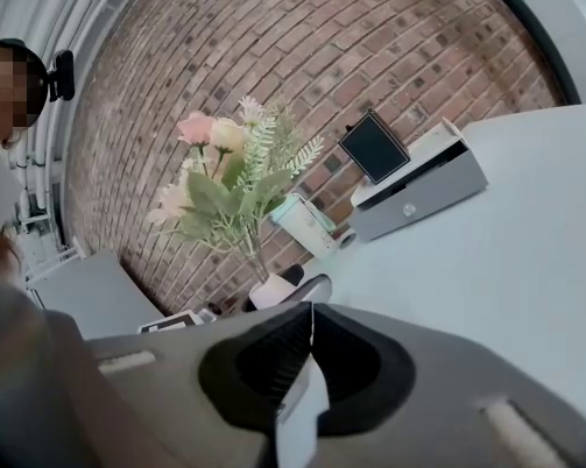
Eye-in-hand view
depth of the spot at column 163, row 276:
82.4 cm
the spot at column 161, row 249 range from camera:
75.3 cm
more distant of the spot at column 149, row 245 / the spot at column 214, row 112:
The spot at column 149, row 245
the spot at column 270, row 226 compared to the spot at column 246, row 282, nearer:
The spot at column 270, row 226
the spot at column 210, row 307 distance from lens:
16.8 cm
